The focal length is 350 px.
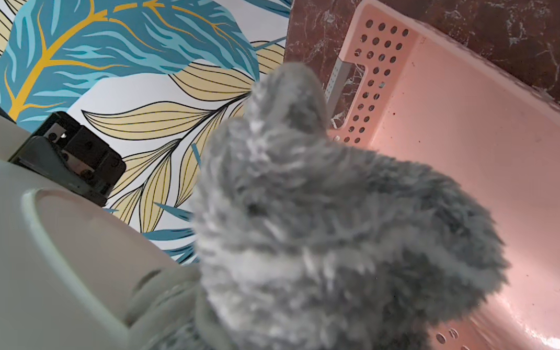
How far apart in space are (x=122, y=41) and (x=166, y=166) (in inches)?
9.29

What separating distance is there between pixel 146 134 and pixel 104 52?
0.156 metres

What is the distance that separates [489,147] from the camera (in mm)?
300

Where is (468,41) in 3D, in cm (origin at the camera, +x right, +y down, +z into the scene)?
(18.1, -11.9, 31.4)

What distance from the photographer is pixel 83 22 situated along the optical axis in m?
0.581

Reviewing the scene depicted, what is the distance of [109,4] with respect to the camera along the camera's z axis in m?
0.586

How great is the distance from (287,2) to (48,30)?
427mm

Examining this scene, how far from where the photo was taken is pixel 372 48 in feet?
1.168

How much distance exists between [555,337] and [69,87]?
2.313ft

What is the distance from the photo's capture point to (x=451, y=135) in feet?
1.101

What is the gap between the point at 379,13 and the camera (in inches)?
13.04

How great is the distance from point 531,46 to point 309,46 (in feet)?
1.194

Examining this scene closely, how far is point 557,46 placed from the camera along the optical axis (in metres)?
0.249

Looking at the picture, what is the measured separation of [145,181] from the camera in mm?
726

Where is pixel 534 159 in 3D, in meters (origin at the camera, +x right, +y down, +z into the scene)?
(0.202, -0.012, 0.267)

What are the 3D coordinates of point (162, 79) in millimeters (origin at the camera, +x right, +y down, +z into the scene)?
(-219, -171, 665)

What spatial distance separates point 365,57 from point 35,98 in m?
0.544

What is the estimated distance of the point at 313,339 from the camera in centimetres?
6.3
